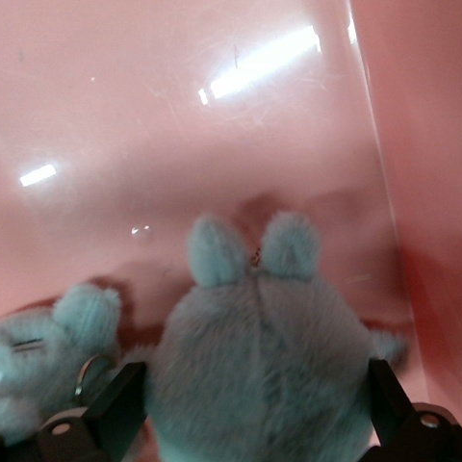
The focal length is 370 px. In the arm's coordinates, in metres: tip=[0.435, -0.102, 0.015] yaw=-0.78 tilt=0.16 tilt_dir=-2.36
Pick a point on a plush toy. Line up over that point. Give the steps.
Plush toy: pixel (257, 365)
Where the gripper would land: (257, 368)
Error right in the image ≈ 0.002 m
Error up in the image ≈ 0.023 m
Image right, in the arm's axes = (cos(yaw), sin(yaw)) = (cos(-0.78), sin(-0.78)) = (0.711, -0.703)
Image up, in the arm's axes = (-sin(yaw), cos(yaw)) = (0.703, 0.711)
Move = error right × image right + error up × image up = 0.002 × (0.711, -0.703) + 0.023 × (0.703, 0.711) = (0.018, 0.015) m
New position = tip + move = (0.435, -0.102) + (0.018, 0.015) = (0.453, -0.087) m
Length of the move = √(0.018² + 0.015²) = 0.023 m
Lined up already (within 0.02 m)? 0.023 ≥ 0.02, so no
